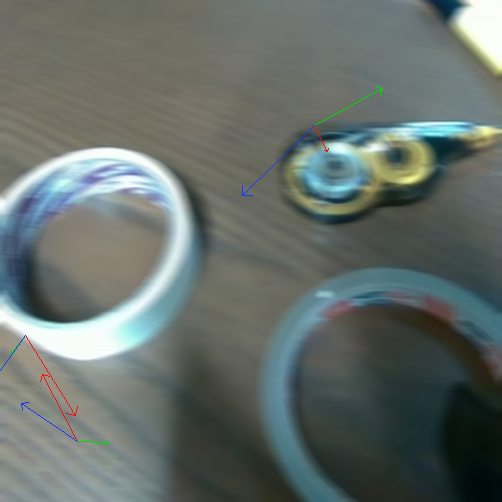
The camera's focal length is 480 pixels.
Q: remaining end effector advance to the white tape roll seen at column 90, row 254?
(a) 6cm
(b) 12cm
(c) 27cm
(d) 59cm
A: (b)
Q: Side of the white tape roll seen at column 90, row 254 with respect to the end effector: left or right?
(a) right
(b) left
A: (b)
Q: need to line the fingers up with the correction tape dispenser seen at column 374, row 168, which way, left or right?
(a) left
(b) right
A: (b)
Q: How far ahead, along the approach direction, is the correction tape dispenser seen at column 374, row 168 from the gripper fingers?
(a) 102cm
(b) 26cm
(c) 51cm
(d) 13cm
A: (d)
